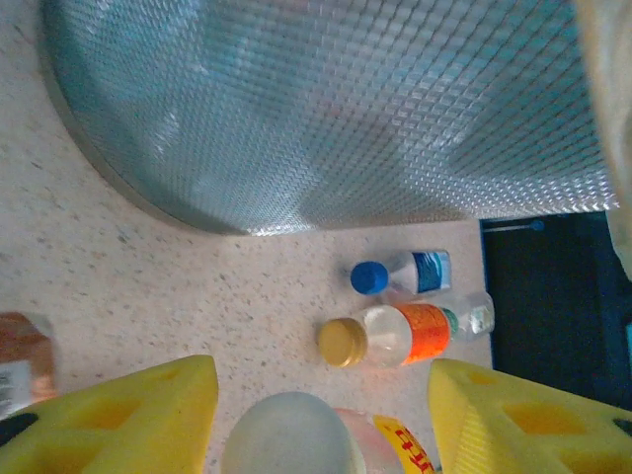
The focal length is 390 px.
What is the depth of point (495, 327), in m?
0.72
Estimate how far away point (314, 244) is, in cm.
34.6
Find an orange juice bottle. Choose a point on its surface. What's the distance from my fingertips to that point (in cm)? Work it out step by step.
Where the fingertips would meet: pixel (321, 377), depth ≈ 9.3 cm
Orange juice bottle: pixel (407, 333), depth ≈ 34.7 cm
Ahead = object depth − fingertip depth = 34.7 − 9.3 = 25.4 cm
Right of the fingertips ≈ 8.1 cm
Down from the fingertips ≈ 5.3 cm
Straight-line distance = √(ahead² + right² + down²) = √(25.4² + 8.1² + 5.3²) = 27.2 cm
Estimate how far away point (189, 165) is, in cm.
16.5
